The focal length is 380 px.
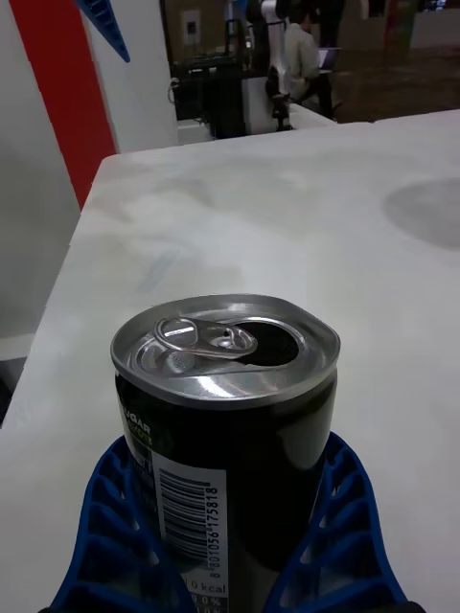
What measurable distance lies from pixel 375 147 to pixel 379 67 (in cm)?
469.2

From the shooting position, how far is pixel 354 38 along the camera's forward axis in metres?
4.123

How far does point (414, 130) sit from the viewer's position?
715mm

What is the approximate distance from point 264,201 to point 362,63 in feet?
15.849

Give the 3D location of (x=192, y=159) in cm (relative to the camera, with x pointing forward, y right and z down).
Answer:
(69.5, -6.3, -27.7)

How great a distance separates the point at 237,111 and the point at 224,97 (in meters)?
0.106

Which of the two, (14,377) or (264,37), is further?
(264,37)

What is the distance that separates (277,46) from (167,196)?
187.5 cm

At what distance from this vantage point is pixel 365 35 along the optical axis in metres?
4.119

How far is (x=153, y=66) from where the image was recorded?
1943 millimetres

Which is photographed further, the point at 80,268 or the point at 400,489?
the point at 80,268

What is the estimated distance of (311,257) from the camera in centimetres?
38.3

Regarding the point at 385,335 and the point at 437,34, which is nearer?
the point at 385,335

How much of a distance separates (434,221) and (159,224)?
1.063ft

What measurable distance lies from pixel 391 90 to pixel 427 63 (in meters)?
0.961

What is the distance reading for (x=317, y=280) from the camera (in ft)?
1.146

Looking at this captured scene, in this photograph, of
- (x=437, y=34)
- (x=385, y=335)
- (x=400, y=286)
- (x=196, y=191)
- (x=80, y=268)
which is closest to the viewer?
(x=385, y=335)

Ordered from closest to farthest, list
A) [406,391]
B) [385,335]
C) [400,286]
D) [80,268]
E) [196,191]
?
[406,391] → [385,335] → [400,286] → [80,268] → [196,191]

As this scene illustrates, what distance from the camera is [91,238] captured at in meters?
0.458

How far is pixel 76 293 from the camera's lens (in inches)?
14.28

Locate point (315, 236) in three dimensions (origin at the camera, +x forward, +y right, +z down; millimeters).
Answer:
(419, 100, -82)

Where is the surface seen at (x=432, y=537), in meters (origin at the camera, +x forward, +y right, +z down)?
(0.170, 0.095, 0.105)

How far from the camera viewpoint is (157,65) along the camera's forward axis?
1.990 m
